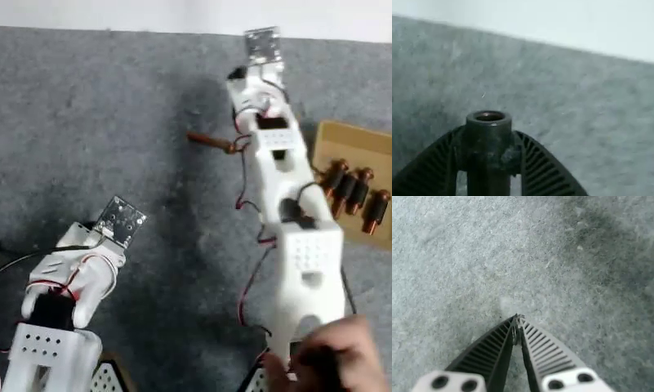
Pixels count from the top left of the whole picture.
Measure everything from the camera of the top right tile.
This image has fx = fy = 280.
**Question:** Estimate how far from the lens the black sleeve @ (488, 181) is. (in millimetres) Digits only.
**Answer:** 109

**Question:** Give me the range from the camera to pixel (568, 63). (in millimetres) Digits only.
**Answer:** 258

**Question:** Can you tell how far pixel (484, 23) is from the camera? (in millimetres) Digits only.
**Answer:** 260

